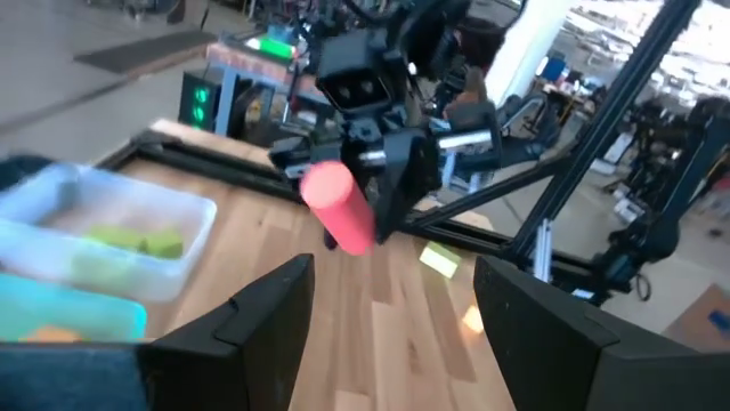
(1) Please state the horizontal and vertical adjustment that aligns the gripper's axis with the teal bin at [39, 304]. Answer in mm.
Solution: Move 284 mm left and 123 mm down.
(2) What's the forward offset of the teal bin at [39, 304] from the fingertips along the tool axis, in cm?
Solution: 16.1 cm forward.
